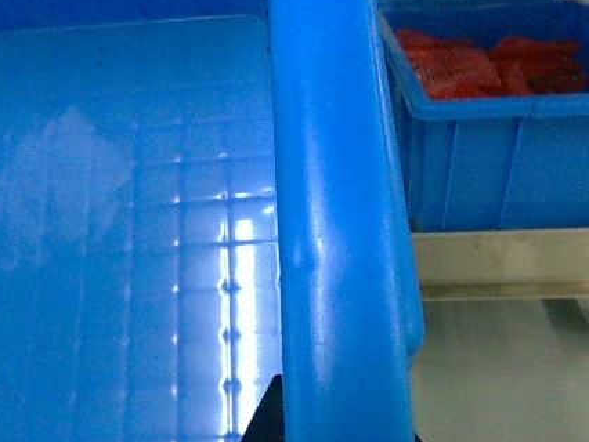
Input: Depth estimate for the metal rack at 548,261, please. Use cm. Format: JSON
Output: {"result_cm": 75.5}
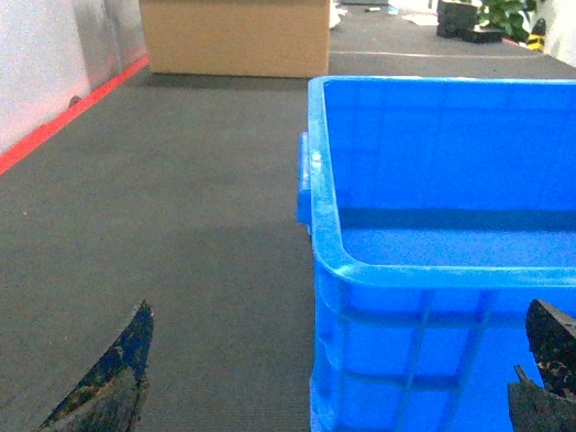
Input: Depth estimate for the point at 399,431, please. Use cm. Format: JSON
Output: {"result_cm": 25.4}
